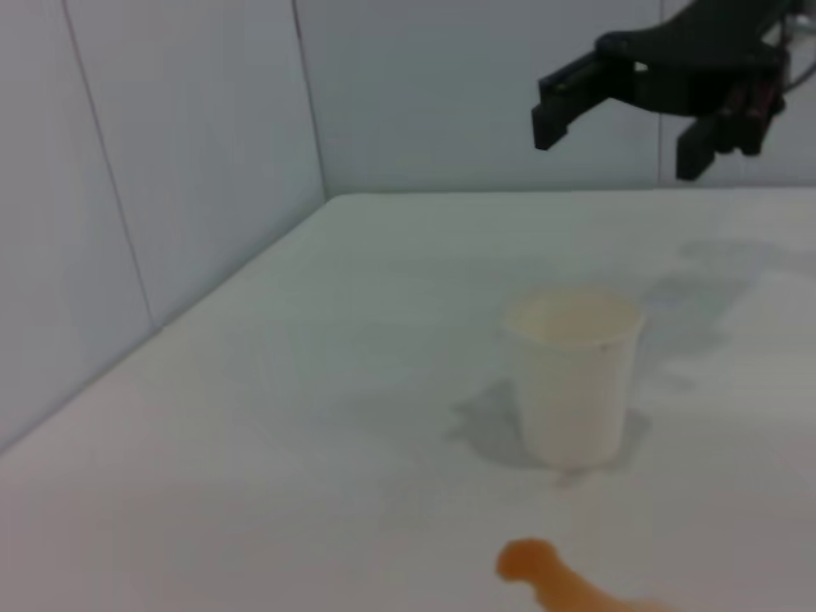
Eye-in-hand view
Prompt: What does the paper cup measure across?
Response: 6.0 cm.

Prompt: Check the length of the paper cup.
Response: 9.7 cm.

